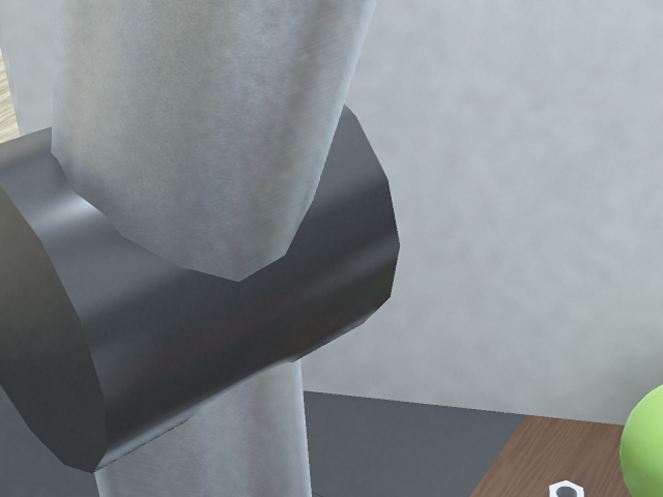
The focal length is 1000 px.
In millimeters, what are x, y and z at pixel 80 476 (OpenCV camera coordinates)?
(-133, 120, 530)

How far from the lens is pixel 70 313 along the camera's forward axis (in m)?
0.266

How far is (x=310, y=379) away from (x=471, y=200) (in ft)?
0.498

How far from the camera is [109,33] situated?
0.760 ft

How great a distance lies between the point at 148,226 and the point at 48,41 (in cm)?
27.4

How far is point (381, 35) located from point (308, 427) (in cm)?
22.0

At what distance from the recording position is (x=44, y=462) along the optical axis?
541 millimetres

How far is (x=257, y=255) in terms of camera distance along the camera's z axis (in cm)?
29.0

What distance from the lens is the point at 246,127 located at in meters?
0.245

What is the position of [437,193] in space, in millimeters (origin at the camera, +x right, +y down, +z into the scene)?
(53, -28, 499)

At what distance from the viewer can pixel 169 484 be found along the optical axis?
33.5 cm

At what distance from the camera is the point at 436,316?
0.535 m

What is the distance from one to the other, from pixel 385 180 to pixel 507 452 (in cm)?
25.1

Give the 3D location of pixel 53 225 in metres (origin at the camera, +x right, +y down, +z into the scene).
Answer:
(-0.074, -0.006, 0.267)

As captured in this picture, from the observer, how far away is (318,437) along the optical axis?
547 millimetres

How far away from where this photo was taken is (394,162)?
49.6 centimetres

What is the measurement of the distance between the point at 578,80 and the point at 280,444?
0.220 m
